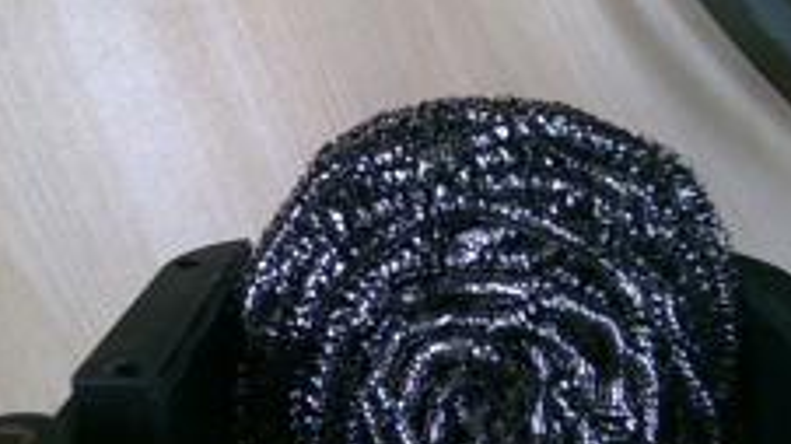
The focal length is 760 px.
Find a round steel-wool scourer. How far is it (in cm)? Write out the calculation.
Location: (491, 281)
Edge pixels: (250, 361), (733, 361)
Span in pixels = 733 - 250 = 483 px
Real span ~ 4.3 cm
Distance = focal length * real span / span in pixels = 760 * 4.3 / 483 = 6.8 cm
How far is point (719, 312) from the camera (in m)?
0.066
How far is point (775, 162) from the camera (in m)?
0.159
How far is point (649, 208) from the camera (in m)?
0.064
